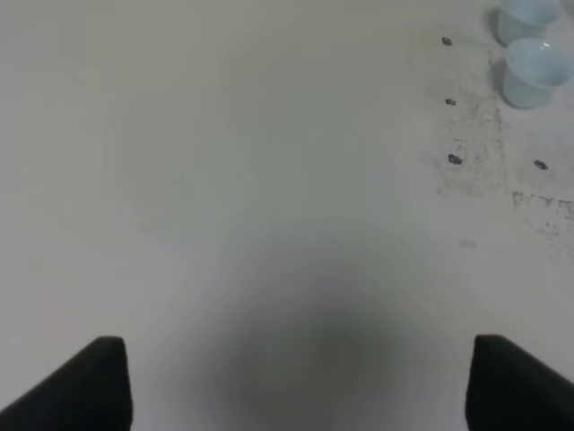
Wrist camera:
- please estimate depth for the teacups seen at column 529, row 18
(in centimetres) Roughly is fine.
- Approx. 53 cm.
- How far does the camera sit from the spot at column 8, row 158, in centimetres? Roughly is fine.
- Approx. 40 cm.
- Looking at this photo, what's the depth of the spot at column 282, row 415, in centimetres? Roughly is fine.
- Approx. 33 cm.
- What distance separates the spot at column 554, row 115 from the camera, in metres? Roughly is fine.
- Approx. 0.49 m.
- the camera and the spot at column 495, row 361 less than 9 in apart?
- Yes.
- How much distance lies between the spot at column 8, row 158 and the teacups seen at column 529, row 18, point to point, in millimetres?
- Approx. 480 mm.
